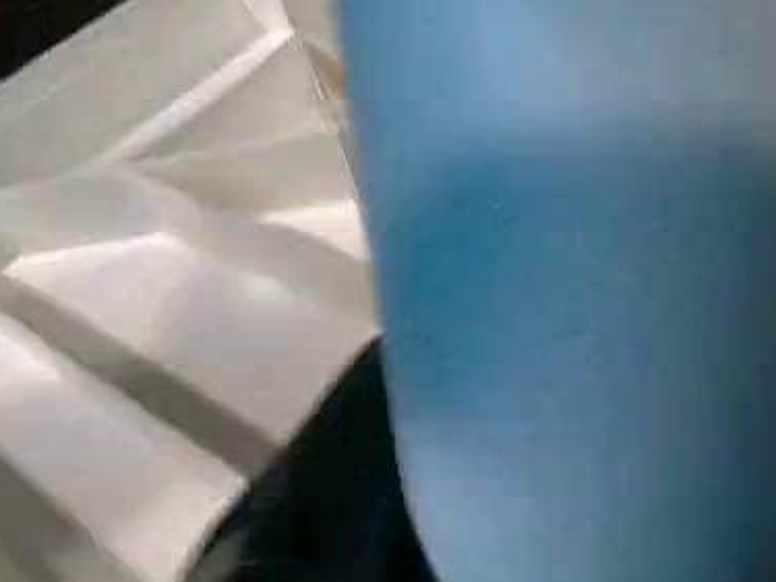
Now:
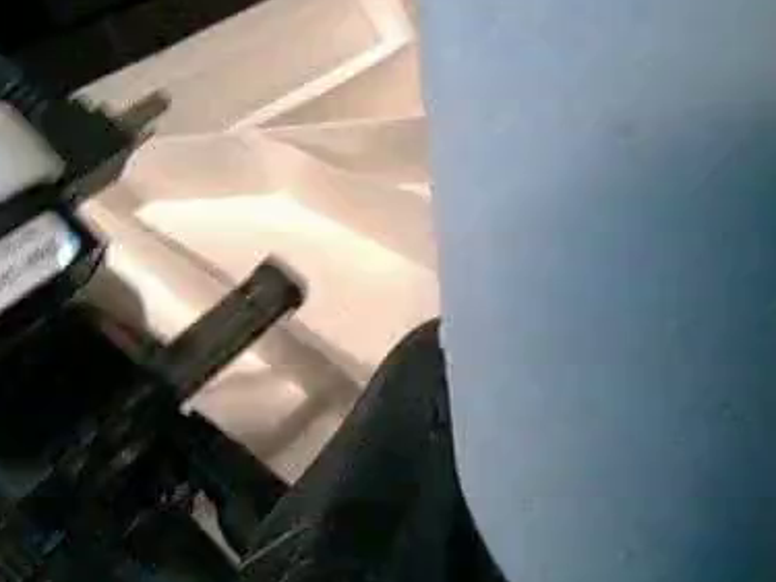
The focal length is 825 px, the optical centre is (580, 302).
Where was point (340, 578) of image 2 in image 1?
on the gripper
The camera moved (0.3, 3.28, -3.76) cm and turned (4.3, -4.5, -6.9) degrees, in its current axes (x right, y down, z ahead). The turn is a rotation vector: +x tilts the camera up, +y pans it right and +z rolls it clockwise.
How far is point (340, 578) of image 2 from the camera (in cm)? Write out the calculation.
Match in image 1: it moves with the camera, so can't triangulate
Estimated depth ≈ 6.0 cm
